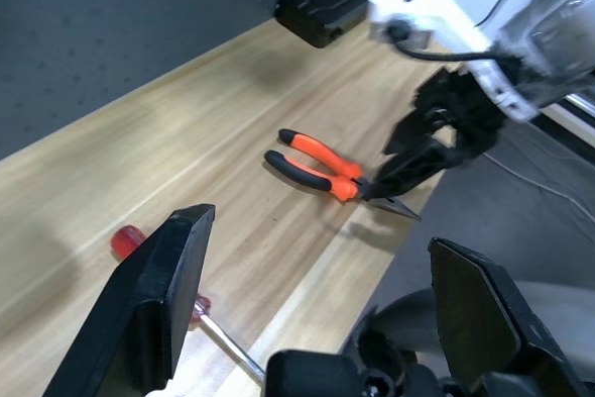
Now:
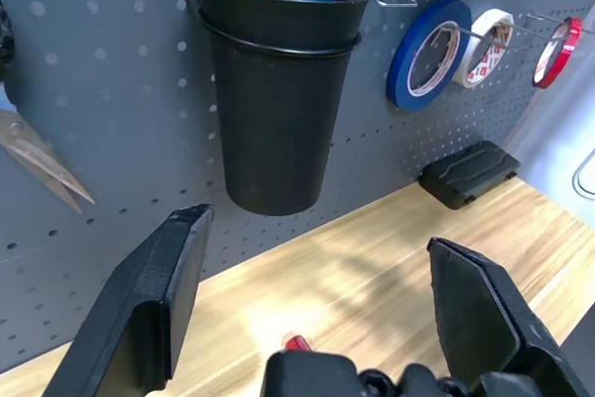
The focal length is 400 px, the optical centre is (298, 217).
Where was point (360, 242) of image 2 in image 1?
[207, 97]
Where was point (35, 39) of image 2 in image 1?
out of view
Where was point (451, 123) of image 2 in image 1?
out of view
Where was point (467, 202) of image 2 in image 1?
[334, 37]
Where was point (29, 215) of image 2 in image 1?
out of view
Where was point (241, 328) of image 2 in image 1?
[47, 232]
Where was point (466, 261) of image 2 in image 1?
on the gripper
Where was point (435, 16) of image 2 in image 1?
out of view
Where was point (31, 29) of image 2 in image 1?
out of view
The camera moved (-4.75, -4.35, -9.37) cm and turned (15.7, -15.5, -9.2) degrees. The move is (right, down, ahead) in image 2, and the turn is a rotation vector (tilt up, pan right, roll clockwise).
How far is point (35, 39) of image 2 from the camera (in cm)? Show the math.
In image 1: out of view, so can't triangulate
Depth ~ 19.7 cm
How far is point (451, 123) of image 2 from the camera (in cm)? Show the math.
In image 1: out of view, so can't triangulate
Depth ~ 57.7 cm
